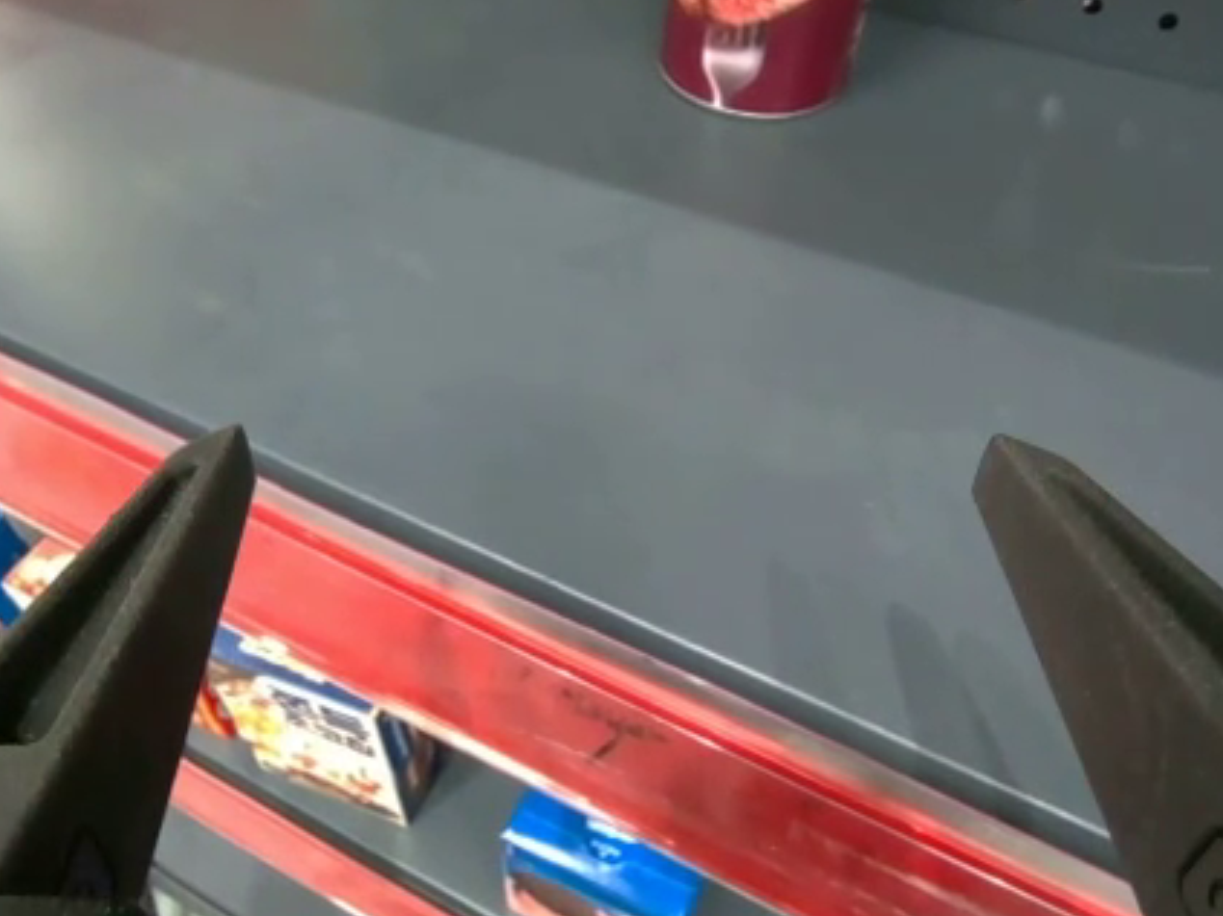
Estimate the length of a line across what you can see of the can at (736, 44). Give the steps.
True size ≈ 7.0 cm
Edges: (663, 44), (857, 44)
Size in the image = 857 − 663 = 194 px
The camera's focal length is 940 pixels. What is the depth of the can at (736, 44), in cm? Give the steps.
Depth = focal length × true size ÷ size in the image = 940 × 7.0 ÷ 194 = 33.9 cm
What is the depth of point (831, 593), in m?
0.23
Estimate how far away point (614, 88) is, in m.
0.36
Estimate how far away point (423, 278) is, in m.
0.30
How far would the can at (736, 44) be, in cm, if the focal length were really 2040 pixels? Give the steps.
Depth = focal length × true size ÷ size in the image = 2040 × 7.0 ÷ 194 = 73.6 cm
